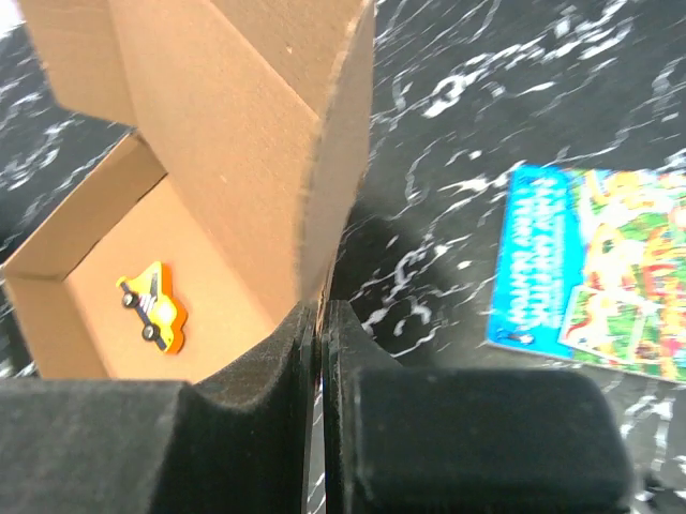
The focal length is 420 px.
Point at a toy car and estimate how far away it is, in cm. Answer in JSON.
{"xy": [163, 316], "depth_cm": 37.7}
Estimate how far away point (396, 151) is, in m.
0.359
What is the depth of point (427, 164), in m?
0.347
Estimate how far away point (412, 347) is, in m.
0.315
